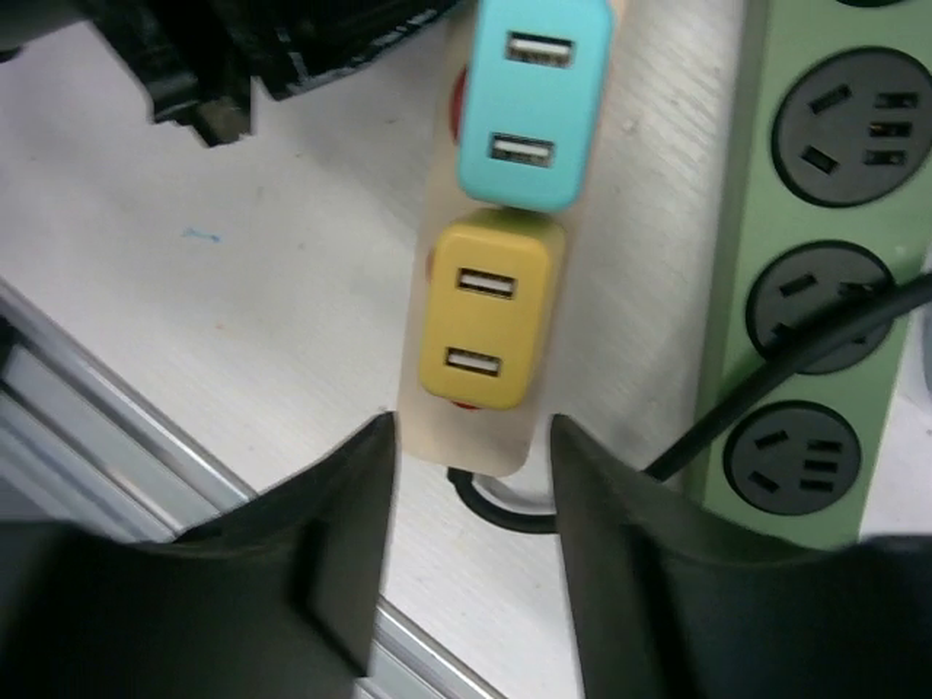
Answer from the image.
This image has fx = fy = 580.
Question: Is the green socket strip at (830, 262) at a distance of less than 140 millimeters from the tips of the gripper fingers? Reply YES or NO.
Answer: YES.

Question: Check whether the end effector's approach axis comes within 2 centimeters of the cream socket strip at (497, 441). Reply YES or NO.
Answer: NO.

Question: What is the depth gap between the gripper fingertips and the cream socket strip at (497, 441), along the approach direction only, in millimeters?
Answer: The cream socket strip at (497, 441) is 15 millimeters ahead.

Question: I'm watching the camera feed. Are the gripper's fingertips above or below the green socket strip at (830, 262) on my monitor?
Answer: The gripper's fingertips appear below the green socket strip at (830, 262) in the photo.

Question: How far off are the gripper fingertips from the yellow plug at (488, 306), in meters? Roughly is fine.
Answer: Close to 0.04 meters.

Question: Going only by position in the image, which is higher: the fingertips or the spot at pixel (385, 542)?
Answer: The fingertips are higher in the image.

